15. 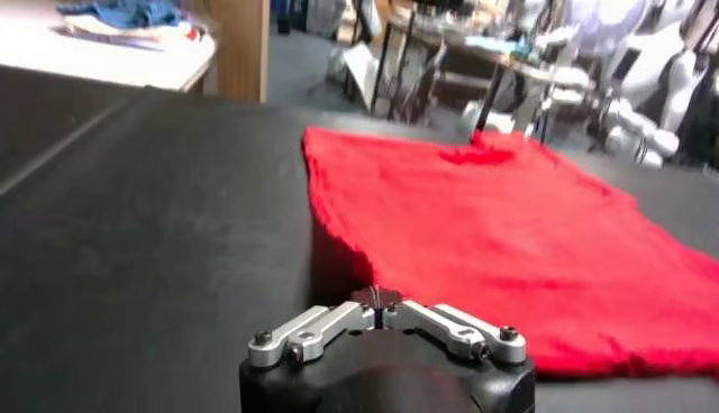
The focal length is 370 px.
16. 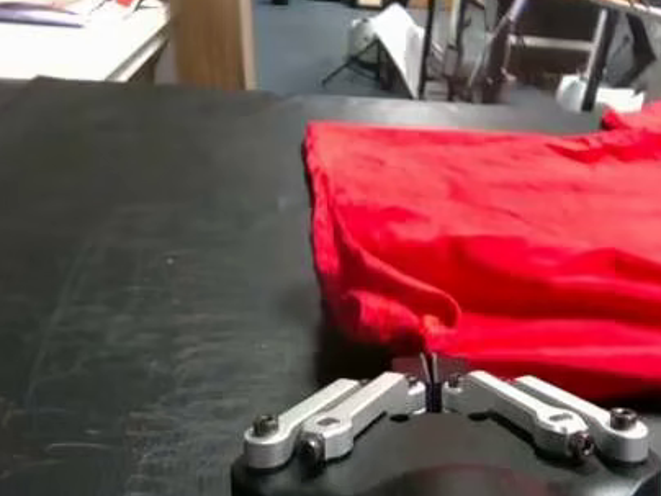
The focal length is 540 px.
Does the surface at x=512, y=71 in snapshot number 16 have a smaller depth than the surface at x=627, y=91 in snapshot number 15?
no
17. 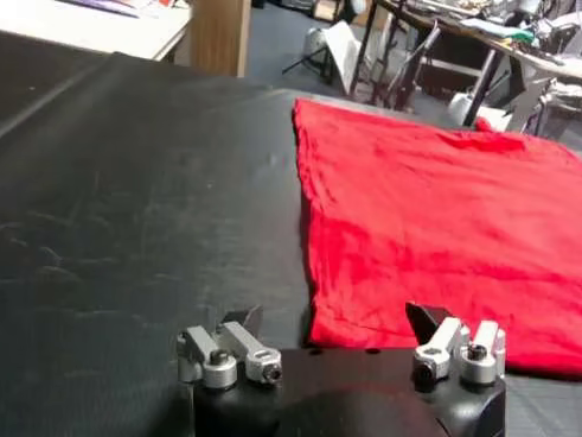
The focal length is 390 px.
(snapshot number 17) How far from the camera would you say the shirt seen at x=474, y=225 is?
380 mm
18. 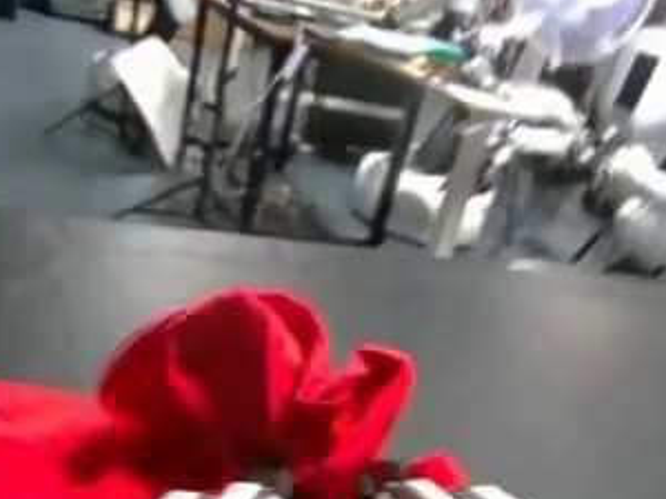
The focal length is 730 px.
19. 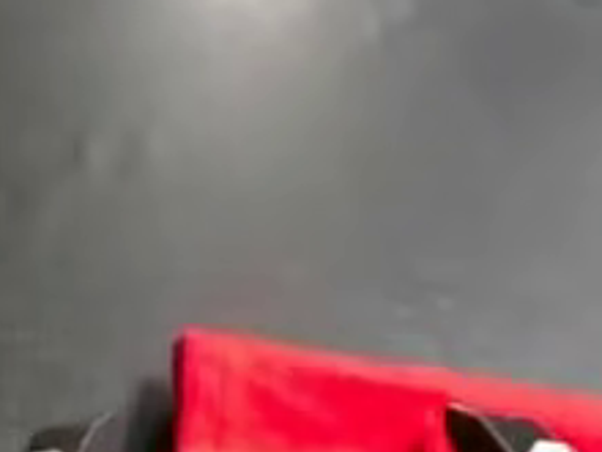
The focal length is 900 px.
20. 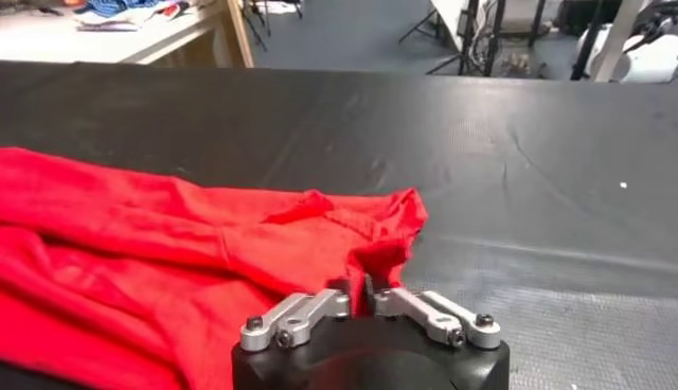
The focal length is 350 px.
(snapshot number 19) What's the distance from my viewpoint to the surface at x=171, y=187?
300 mm
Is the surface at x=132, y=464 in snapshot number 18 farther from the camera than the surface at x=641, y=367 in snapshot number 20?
yes
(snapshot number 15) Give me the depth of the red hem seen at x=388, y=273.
322 mm
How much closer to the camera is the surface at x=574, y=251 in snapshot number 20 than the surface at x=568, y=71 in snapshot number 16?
3307 mm
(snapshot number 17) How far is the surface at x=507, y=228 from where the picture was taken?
384 mm
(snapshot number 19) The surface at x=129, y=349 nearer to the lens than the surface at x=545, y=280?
yes
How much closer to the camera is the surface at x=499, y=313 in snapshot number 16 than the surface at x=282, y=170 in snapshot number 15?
202 mm
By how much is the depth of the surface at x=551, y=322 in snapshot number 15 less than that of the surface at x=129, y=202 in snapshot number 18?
2374 mm
